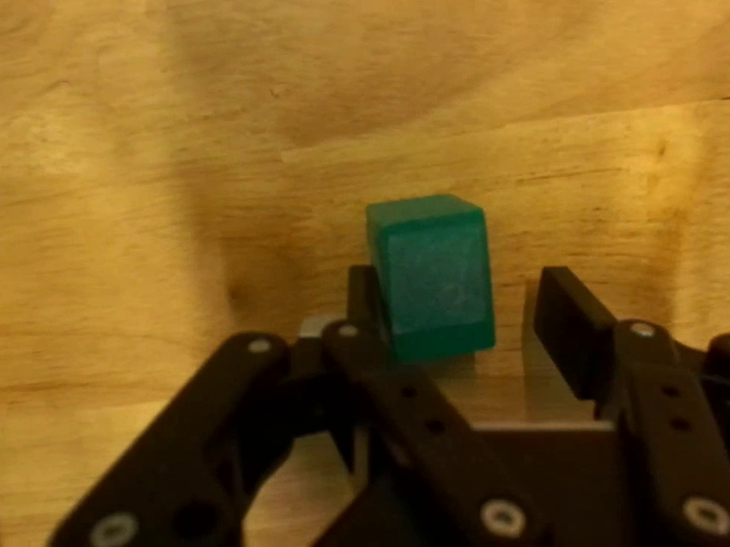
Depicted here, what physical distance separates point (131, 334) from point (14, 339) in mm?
35

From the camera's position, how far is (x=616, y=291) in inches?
7.10

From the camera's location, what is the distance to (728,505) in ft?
0.225

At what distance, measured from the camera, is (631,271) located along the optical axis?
0.179m

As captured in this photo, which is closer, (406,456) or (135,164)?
(406,456)

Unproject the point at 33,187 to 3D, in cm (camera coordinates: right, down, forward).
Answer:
(-9.8, -2.5, 16.4)

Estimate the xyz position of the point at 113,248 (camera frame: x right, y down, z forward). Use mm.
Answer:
(-76, -7, 169)

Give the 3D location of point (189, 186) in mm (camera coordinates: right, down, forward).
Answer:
(-52, -26, 167)

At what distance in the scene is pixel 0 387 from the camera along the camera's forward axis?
0.176m

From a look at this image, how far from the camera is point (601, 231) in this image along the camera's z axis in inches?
6.93

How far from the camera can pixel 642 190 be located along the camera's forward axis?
6.87 inches

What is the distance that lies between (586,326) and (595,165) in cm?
6.1

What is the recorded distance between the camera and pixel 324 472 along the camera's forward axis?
7.37 inches

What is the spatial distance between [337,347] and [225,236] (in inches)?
2.74

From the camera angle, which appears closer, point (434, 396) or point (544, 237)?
point (434, 396)

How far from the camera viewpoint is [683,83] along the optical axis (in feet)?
0.555

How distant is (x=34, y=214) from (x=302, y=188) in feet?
0.262

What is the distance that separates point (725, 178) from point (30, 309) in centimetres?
21.9

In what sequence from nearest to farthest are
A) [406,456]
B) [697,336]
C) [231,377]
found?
[406,456] → [231,377] → [697,336]

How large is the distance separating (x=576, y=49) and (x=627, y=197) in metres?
0.048

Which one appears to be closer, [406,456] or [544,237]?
[406,456]

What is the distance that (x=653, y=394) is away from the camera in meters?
0.094

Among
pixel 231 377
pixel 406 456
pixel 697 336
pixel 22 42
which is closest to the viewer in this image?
pixel 406 456
